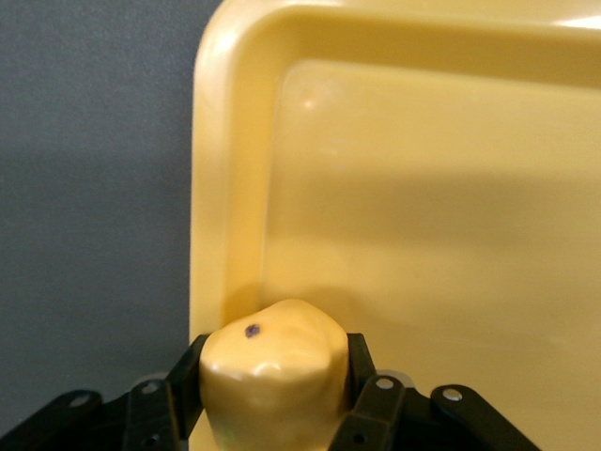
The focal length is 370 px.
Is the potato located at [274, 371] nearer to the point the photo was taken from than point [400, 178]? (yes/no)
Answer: yes
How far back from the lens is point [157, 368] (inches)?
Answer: 8 in
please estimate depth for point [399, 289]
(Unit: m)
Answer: 0.17 m
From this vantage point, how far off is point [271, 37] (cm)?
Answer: 13 cm
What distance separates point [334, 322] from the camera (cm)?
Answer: 14 cm
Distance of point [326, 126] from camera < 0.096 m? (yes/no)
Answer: no
